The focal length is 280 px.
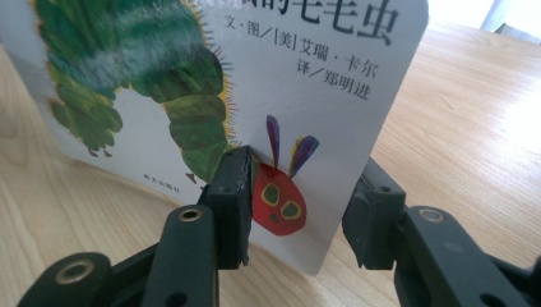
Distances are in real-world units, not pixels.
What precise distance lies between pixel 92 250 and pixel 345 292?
5.19 inches

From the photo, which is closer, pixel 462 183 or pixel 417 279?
pixel 417 279

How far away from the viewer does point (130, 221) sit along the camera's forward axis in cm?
15.8

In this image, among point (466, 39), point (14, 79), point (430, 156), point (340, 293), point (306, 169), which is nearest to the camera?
point (306, 169)

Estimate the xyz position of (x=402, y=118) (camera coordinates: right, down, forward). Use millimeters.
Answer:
(109, -29, 228)

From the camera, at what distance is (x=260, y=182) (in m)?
0.098

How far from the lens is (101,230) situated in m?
0.154

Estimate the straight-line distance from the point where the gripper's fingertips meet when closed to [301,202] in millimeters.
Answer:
22

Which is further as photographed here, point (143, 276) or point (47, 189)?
point (47, 189)

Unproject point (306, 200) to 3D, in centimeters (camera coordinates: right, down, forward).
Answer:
(1.2, 1.6, 9.2)

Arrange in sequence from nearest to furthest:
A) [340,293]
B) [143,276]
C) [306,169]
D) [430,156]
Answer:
[143,276] → [306,169] → [340,293] → [430,156]

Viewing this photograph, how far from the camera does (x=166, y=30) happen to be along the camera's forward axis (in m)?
0.083

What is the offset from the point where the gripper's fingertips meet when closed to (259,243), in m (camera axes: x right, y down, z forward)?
(-0.014, 0.040, 0.029)

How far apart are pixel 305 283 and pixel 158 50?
0.392 feet

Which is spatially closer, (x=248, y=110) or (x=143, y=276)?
(x=143, y=276)

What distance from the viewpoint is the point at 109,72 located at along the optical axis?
10.8 centimetres

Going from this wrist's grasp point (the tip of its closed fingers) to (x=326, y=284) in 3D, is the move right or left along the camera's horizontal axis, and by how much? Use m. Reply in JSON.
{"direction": "right", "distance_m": 0.018}

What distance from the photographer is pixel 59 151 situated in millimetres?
198

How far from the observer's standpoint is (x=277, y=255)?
5.51 inches

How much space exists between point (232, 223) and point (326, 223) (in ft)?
0.116

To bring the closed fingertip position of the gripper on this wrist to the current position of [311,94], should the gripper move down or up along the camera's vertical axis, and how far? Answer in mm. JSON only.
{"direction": "up", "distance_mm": 22}

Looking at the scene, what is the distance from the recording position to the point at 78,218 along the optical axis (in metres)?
0.160

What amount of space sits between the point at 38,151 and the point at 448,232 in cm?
24.8

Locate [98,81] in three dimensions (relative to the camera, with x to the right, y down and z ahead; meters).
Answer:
(-0.073, -0.031, 0.118)

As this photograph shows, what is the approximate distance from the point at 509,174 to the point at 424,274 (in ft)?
0.602

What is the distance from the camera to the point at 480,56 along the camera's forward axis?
1.012 ft

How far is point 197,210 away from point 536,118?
292 mm
